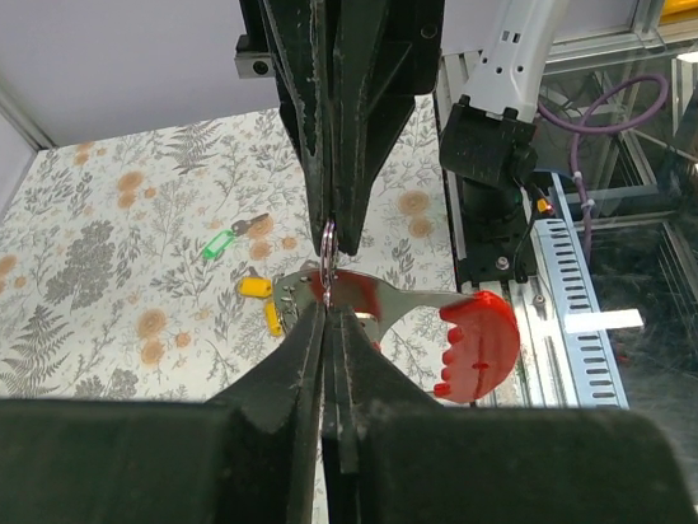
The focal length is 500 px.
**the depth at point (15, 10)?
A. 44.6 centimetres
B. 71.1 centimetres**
B.

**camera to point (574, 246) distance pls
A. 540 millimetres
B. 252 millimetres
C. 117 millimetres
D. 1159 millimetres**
A.

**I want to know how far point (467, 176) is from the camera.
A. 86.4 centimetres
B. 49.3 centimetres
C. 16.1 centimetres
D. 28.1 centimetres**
B.

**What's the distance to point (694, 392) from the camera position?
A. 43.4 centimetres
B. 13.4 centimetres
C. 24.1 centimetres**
A.

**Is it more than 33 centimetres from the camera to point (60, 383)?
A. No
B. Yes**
B.

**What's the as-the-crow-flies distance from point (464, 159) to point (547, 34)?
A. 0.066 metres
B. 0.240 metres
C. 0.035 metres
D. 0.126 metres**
D.

